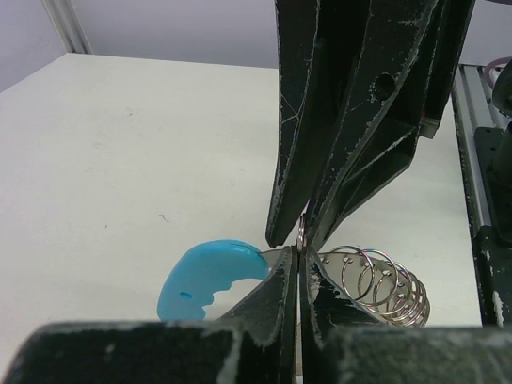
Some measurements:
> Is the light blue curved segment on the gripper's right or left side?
left
